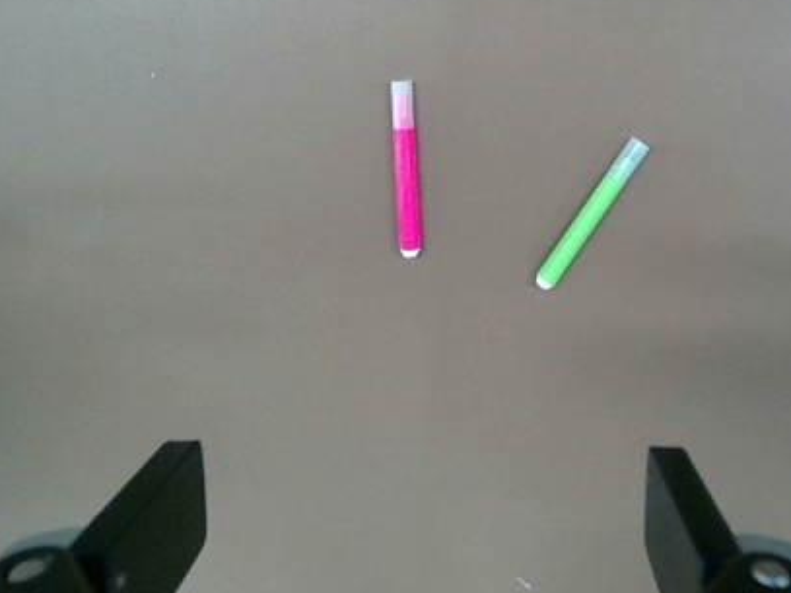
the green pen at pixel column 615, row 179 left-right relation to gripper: Right
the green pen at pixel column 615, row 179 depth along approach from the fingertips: 0.400 m
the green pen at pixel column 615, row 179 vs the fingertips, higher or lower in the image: Higher
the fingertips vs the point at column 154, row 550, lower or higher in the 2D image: Higher
